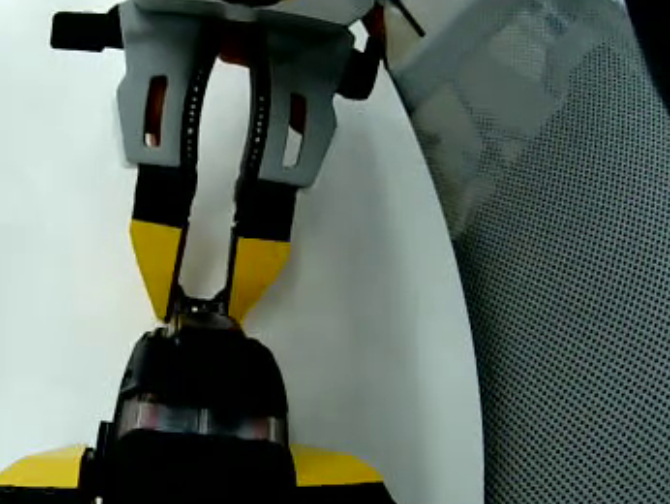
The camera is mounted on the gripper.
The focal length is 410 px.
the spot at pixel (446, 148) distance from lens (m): 0.34
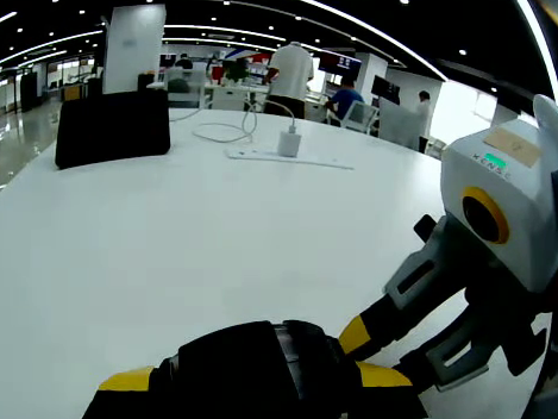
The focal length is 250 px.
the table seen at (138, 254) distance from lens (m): 0.21
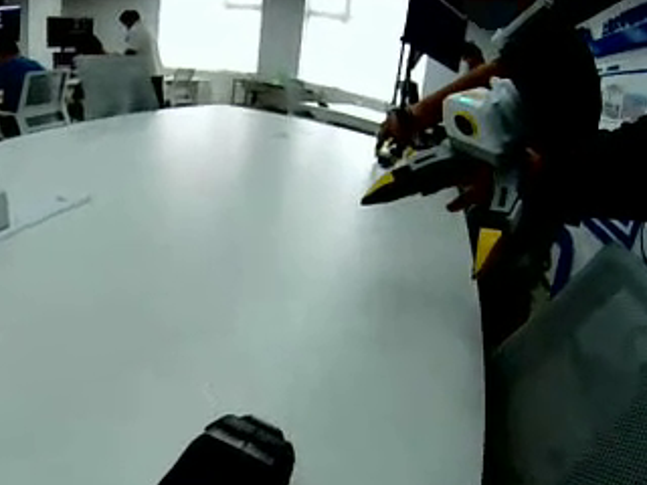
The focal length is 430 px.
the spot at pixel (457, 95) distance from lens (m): 0.40
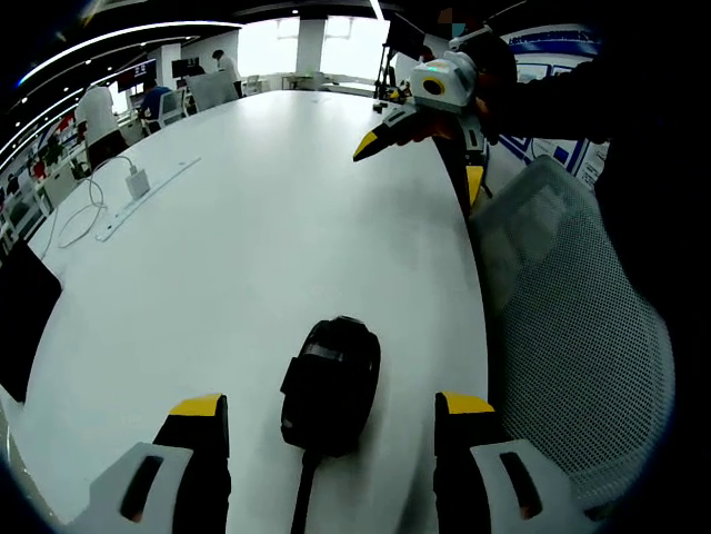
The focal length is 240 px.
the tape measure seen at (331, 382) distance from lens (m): 0.11
